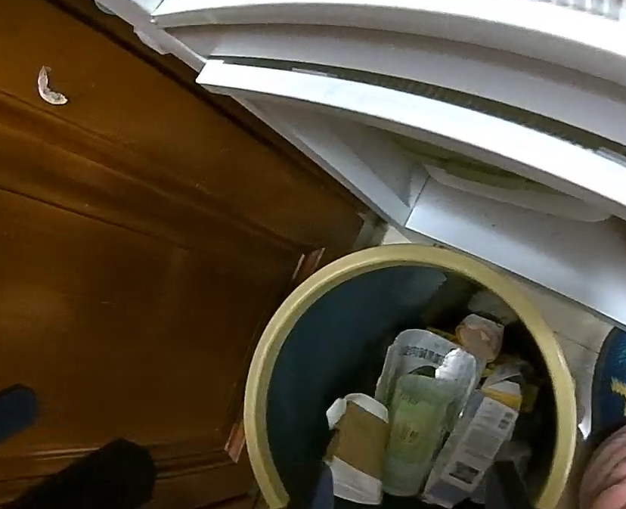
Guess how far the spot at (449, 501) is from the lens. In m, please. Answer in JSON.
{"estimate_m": 0.360}
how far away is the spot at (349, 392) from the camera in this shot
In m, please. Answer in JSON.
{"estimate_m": 0.449}
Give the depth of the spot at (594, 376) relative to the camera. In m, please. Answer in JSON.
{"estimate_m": 0.402}
